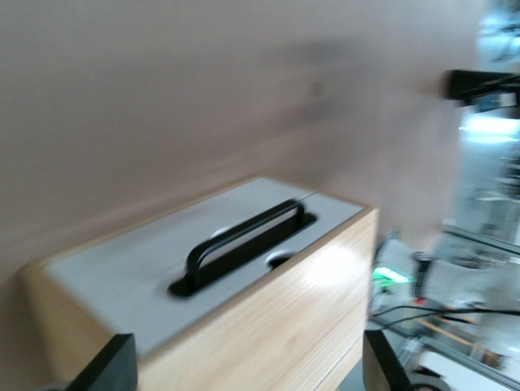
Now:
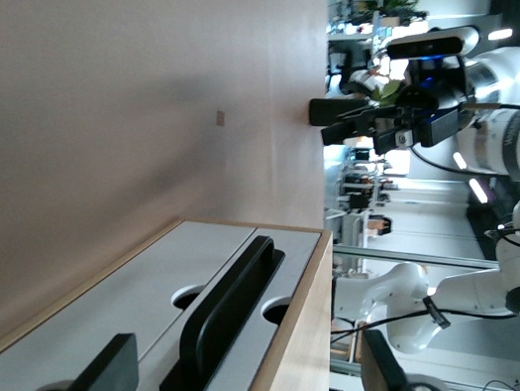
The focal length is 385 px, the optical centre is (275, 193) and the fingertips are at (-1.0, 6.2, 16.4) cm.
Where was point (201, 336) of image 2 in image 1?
[206, 261]
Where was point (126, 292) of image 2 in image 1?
[188, 223]
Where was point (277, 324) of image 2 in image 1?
[271, 269]
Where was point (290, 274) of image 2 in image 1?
[310, 235]
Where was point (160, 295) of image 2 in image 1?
[208, 230]
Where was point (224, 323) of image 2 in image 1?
[232, 257]
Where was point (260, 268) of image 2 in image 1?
[293, 226]
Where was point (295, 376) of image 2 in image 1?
[282, 313]
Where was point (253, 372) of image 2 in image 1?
[231, 294]
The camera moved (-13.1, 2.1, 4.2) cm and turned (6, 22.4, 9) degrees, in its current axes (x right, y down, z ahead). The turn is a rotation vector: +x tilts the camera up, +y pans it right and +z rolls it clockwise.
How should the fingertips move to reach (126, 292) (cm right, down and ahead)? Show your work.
In image 1: (188, 223)
Lens distortion: small
Corrected for the turn = (188, 223) rotated by (-6, -22.4, -9) degrees = (12, 304)
Parallax in x = 12 − 126 = -114 px
Pixels from centre = 12 − 275 = -263 px
Depth = (focal length × move right − pixels from centre × move ahead) / parallax = (385 × (-13.1) − (-263) × 4.2) / (-114) = (-5043.5 − (-1104.6)) / (-114) = -3938.9 / (-114) = 34.6 cm
Right of the camera = (x − centre x) × depth / focal length = (126 − 275) × 34.6 / 385 = -13.4 cm
Down from the camera = (y − centre y) × depth / focal length = (292 − 193) × 34.6 / 385 = 8.9 cm
Offset = (right, down, depth) − fingertips = (-13.4, 8.9, 34.6) − (-1.0, 6.2, 16.4) = (-12.4, 2.7, 18.2) cm
Between the fingers? no
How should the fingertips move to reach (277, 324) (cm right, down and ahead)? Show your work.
In image 1: (271, 269)
Lens distortion: small
Corrected for the turn = (271, 269) rotated by (-6, -22.4, -9) degrees = (127, 333)
Parallax in x = 127 − 277 = -150 px
Pixels from centre = 127 − 275 = -148 px
Depth = (focal length × move right − pixels from centre × move ahead) / parallax = (385 × (-13.1) − (-148) × 4.2) / (-150) = (-5043.5 − (-621.6)) / (-150) = -4421.9 / (-150) = 29.5 cm
Right of the camera = (x − centre x) × depth / focal length = (277 − 275) × 29.5 / 385 = 0.2 cm
Down from the camera = (y − centre y) × depth / focal length = (324 − 193) × 29.5 / 385 = 10.0 cm
Offset = (right, down, depth) − fingertips = (0.2, 10.0, 29.5) − (-1.0, 6.2, 16.4) = (1.2, 3.8, 13.1) cm
Between the fingers? no
